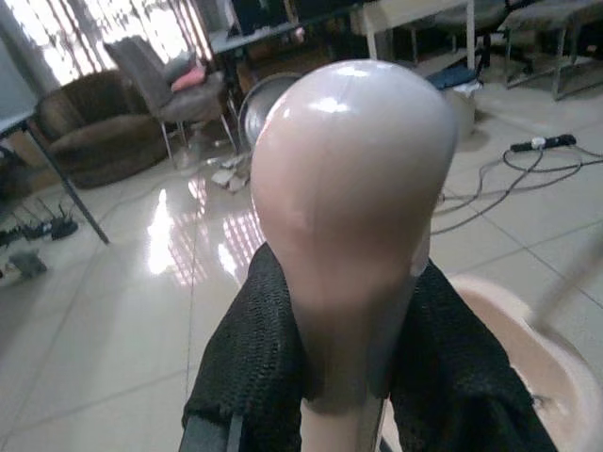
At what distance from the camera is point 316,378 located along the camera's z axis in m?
0.070

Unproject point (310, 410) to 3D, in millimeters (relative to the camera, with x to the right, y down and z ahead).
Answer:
(1, 37, 78)

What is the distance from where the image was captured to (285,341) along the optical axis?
0.060 metres

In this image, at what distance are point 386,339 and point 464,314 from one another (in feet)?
0.045

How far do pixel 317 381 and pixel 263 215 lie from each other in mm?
34

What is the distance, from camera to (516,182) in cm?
132.1

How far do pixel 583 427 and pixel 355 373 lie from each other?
0.392 metres

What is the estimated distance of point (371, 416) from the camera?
0.080m

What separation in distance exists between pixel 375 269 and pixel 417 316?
0.016 metres

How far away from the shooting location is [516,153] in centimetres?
146.2

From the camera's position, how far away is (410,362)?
65mm

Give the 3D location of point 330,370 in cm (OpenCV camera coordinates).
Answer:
(0.4, 2.5, 6.7)

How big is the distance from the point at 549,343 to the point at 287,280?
42.3 centimetres

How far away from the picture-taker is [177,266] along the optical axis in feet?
4.692

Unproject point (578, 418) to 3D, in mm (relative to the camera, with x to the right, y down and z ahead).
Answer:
(246, 173, 347)

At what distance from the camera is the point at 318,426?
82 mm

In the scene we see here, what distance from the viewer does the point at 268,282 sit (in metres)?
0.067
